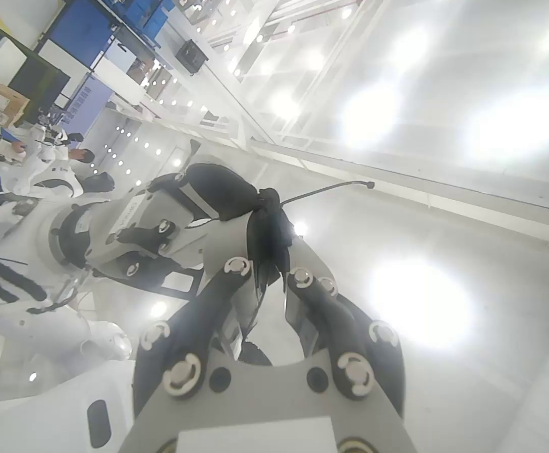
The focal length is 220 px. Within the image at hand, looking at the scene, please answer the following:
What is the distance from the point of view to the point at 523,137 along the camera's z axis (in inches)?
105.03

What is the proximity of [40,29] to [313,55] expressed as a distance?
16.391ft

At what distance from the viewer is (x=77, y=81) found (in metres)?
4.395

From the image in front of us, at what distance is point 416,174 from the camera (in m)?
3.396

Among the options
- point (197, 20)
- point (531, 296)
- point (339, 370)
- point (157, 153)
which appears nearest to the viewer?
point (339, 370)

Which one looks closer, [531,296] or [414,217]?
[531,296]

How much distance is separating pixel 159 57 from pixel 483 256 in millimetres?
6436

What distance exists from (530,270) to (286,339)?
3.575m

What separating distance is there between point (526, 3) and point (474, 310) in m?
4.075

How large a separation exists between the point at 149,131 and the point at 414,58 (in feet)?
21.074

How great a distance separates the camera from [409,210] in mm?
3497

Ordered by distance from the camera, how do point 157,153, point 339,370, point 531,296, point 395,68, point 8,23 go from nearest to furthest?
point 339,370 < point 531,296 < point 8,23 < point 395,68 < point 157,153

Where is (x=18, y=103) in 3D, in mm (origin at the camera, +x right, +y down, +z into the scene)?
(-1781, -860, 1537)

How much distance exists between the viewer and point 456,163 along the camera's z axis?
3059mm

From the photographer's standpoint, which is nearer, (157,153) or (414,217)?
(414,217)

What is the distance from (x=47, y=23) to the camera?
371.2 cm

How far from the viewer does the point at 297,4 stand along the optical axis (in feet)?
16.953

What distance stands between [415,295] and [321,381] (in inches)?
149.07

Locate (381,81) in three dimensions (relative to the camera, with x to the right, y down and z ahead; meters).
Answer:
(1.907, -2.588, 3.914)

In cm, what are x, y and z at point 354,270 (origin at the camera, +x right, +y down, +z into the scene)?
(133.6, 72.3, 375.2)

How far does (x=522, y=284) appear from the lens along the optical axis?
259.9 cm

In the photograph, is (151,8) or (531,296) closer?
(531,296)

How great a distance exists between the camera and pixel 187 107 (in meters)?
6.276
